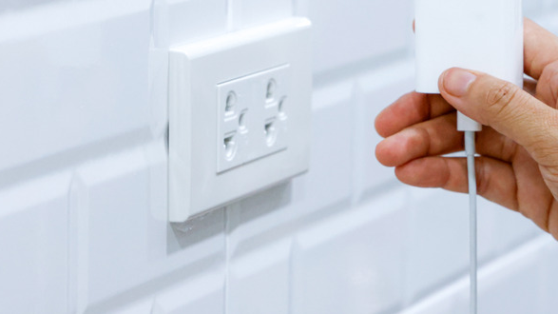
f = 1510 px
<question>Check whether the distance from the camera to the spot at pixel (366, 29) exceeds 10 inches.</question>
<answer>Yes.</answer>
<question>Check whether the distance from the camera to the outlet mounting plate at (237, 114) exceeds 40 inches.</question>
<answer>No.</answer>
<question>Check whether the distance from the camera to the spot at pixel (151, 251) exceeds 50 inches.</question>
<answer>No.</answer>
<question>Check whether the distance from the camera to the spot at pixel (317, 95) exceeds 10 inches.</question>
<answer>Yes.</answer>
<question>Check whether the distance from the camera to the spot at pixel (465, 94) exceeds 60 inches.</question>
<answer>No.</answer>
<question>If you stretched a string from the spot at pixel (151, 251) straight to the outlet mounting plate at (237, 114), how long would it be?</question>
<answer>About 6.8 centimetres.</answer>
